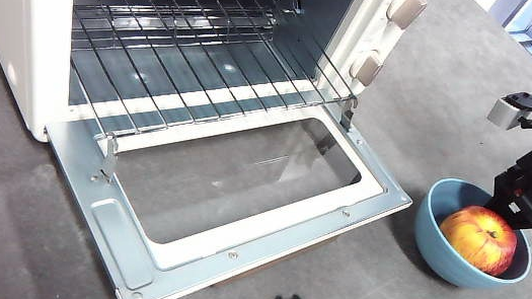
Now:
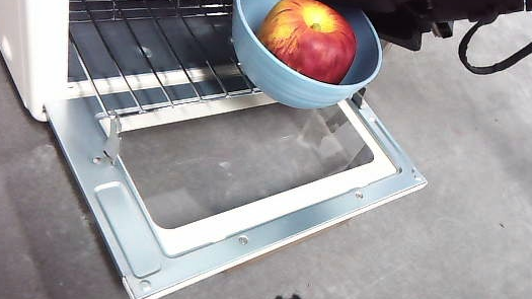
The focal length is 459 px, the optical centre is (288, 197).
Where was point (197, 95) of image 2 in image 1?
[191, 118]
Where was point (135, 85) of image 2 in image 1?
[132, 109]
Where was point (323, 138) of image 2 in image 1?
[314, 160]
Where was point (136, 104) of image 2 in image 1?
[133, 126]
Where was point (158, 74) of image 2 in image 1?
[154, 98]
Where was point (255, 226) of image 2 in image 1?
[246, 241]
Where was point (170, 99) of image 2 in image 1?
[165, 122]
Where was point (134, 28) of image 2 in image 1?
[132, 56]
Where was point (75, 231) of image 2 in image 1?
[72, 246]
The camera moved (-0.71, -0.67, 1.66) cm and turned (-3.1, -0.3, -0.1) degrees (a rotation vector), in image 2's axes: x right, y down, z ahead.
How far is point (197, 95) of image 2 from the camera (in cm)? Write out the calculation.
In image 1: (191, 118)
Lens distortion: small
Corrected for the turn = (191, 118) rotated by (3.1, 0.3, 0.1) degrees = (193, 92)
Shift in x = 193 - 197 = -4 px, too small to triangulate
Depth ≈ 39.9 cm
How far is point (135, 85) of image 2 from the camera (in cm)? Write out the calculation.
In image 1: (132, 109)
Lens distortion: small
Corrected for the turn = (132, 109) rotated by (3.1, 0.3, 0.1) degrees = (133, 83)
Shift in x = 133 - 135 = -2 px, too small to triangulate
Depth ≈ 36.1 cm
